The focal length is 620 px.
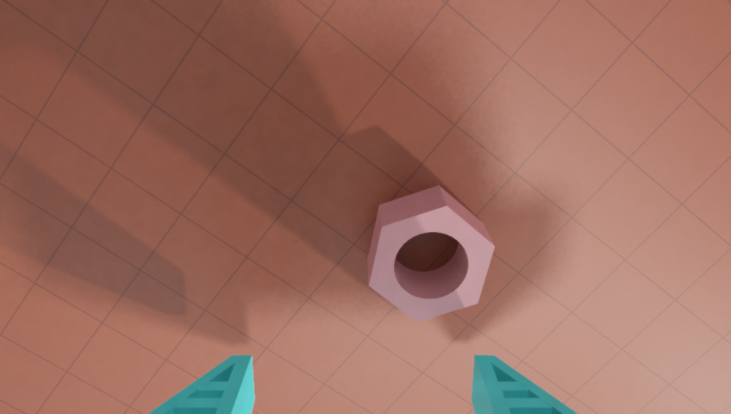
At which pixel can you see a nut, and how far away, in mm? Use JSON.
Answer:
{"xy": [441, 281], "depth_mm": 148}

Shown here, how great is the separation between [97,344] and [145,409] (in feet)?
0.07

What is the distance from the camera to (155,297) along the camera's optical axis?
0.511 feet

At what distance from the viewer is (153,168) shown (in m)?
0.14

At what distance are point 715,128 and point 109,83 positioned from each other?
0.451ft

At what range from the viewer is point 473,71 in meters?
0.14

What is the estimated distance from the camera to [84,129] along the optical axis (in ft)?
0.46

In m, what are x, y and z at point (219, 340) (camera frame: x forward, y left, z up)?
(0.161, 0.038, -0.035)

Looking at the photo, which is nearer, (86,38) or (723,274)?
(86,38)

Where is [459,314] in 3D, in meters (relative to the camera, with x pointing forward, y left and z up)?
(0.159, -0.024, -0.028)

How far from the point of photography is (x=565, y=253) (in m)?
0.15

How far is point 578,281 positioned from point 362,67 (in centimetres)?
7.7

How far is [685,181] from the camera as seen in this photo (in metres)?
0.15

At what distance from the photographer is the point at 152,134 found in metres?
0.14

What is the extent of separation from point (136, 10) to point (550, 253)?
0.11 meters

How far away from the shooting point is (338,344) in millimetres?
162

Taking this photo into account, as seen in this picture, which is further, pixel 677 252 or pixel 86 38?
pixel 677 252
